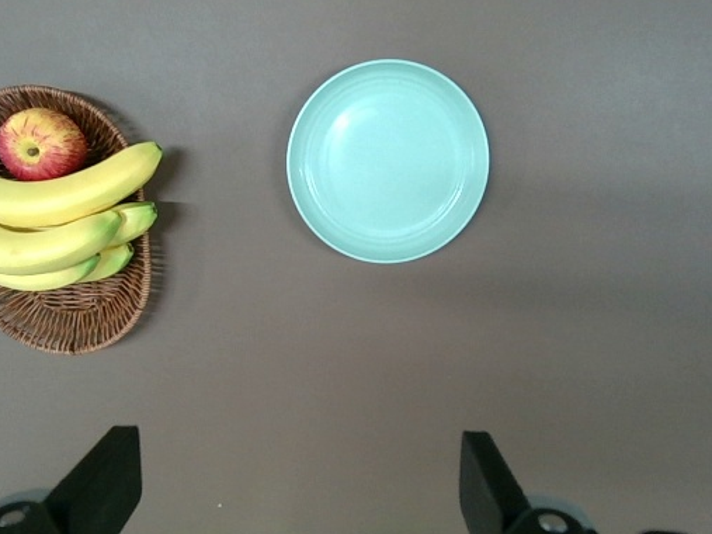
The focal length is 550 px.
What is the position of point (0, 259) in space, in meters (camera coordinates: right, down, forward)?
(-0.318, -0.007, 0.472)

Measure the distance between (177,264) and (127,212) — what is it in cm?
9.8

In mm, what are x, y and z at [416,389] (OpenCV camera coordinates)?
(68, 139, 625)

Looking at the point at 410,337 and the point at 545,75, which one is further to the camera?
the point at 410,337

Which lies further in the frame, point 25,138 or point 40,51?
point 40,51

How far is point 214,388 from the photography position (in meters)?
0.63

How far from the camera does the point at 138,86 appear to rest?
0.54 meters

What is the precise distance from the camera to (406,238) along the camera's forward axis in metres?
0.57

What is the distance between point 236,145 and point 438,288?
0.26 meters

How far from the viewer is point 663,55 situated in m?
0.53

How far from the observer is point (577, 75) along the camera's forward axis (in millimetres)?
537

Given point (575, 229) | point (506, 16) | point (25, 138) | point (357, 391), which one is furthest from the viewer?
point (357, 391)

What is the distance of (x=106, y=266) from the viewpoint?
1.740 ft

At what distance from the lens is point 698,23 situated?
1.720 ft

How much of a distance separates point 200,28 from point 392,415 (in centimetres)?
46.4

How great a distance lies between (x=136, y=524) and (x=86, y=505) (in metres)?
0.66

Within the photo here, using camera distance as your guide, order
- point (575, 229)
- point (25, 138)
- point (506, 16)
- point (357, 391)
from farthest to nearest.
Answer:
point (357, 391) > point (575, 229) > point (506, 16) > point (25, 138)

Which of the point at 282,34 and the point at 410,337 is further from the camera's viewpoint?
the point at 410,337

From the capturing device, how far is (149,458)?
65.2 centimetres

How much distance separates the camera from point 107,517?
12.8 cm

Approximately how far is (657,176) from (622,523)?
41.6 centimetres

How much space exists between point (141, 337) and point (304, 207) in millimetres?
246

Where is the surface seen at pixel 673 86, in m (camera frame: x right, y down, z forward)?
(0.312, -0.178, 0.539)
